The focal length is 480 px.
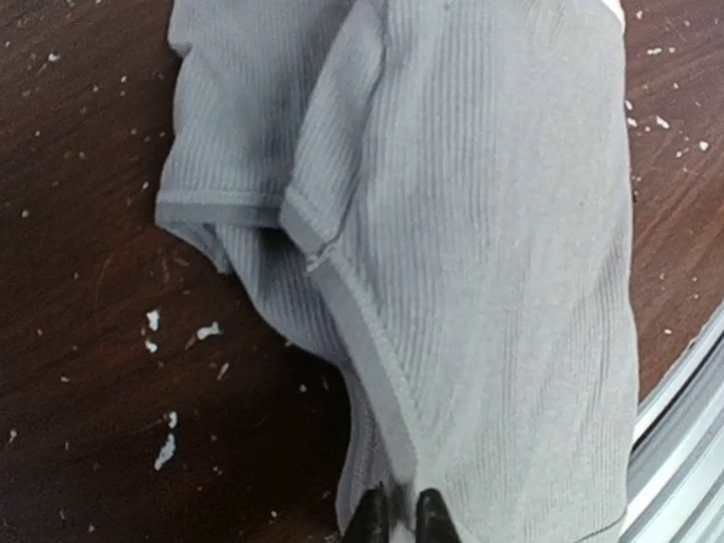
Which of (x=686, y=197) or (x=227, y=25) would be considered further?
(x=686, y=197)

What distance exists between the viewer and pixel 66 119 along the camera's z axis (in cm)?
12.3

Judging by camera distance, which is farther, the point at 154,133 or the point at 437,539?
the point at 154,133

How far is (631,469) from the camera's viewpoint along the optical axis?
0.166m

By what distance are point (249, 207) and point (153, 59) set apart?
2.52 inches

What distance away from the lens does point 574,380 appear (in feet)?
0.459

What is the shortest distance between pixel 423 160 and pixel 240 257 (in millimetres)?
52

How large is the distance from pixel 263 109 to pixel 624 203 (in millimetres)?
130

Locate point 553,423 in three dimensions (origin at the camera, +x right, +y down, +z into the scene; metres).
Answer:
(0.058, 0.047, 0.135)

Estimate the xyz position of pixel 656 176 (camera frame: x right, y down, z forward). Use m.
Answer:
(0.127, -0.041, 0.178)

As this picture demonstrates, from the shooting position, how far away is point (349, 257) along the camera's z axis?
104 millimetres

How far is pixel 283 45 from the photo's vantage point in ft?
0.431

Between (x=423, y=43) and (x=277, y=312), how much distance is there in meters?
0.079

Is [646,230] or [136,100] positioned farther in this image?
[646,230]

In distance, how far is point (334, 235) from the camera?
10.4 cm

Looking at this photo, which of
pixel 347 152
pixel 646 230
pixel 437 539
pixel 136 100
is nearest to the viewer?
pixel 437 539

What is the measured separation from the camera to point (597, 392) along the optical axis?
5.72 inches

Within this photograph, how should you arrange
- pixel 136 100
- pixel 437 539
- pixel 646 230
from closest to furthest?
pixel 437 539 < pixel 136 100 < pixel 646 230

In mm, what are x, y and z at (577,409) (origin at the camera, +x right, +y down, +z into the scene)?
(69, 45, 141)

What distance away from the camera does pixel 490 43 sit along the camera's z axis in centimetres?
11.6

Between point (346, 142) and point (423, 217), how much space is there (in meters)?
0.025

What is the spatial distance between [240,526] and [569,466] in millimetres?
105

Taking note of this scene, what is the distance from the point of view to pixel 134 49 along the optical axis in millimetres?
130
